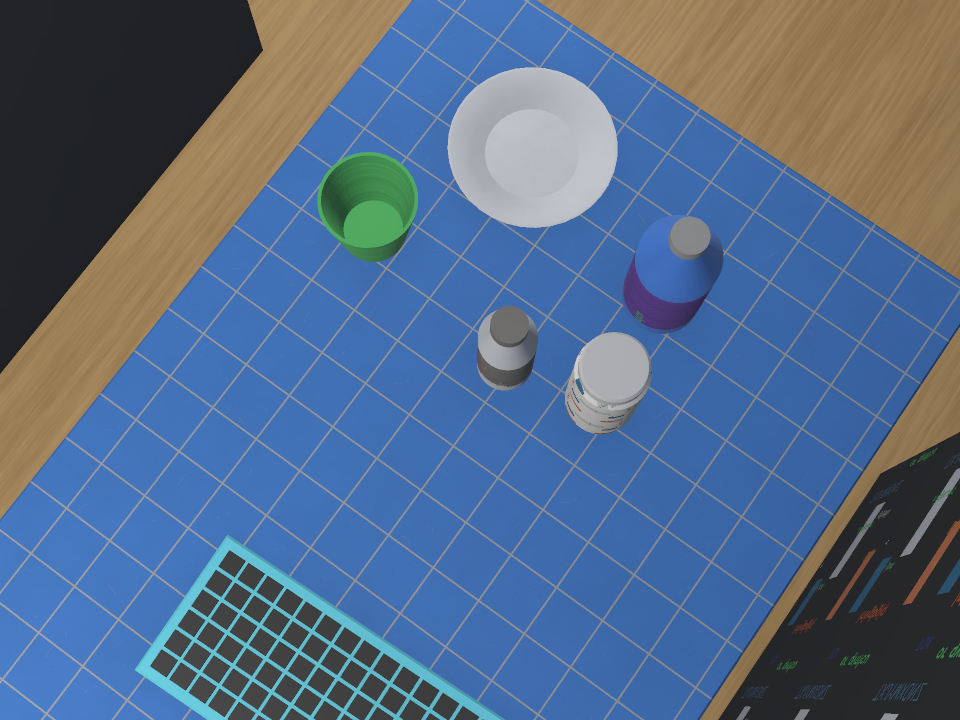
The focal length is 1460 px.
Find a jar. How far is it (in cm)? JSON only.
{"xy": [608, 382], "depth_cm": 111.1}
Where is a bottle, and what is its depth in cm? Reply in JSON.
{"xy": [506, 348], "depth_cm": 113.4}
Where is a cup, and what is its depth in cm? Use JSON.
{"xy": [368, 204], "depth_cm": 127.6}
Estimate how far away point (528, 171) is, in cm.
128.4
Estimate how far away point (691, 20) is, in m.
2.056
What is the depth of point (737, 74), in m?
2.039
